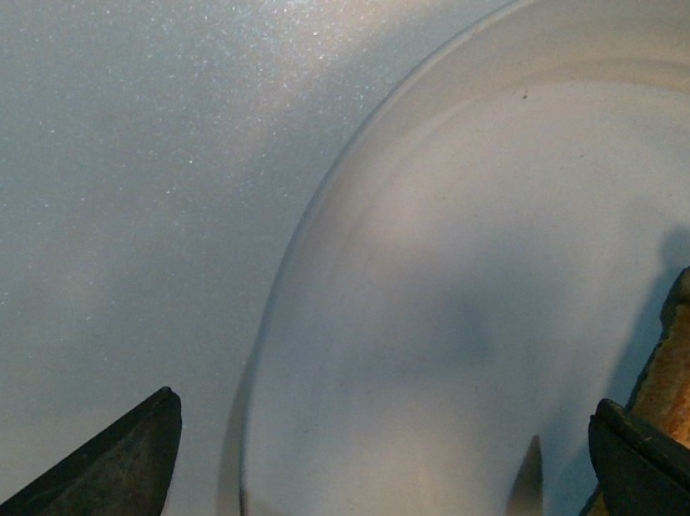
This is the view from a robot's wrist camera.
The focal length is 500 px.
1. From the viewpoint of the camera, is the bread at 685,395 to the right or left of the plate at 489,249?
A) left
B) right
B
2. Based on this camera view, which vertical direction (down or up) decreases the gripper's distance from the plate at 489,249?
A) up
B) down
A
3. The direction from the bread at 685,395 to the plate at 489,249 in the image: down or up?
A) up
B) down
A
